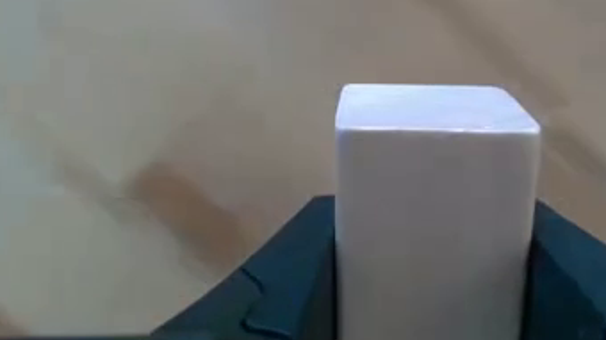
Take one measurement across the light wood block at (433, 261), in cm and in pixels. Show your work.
Real span ≈ 2.7 cm
Edges: (337, 261), (524, 261)
Span in the image = 524 − 337 = 187 px
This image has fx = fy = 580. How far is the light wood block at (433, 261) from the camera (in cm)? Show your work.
Depth = focal length × real span / span in the image = 580 × 2.7 / 187 = 8.4 cm
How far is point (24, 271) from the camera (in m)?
0.14
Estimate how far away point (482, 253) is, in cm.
8.2
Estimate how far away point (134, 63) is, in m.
0.13
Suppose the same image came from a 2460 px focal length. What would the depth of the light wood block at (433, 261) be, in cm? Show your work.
Depth = focal length × real span / span in the image = 2460 × 2.7 / 187 = 35.5 cm
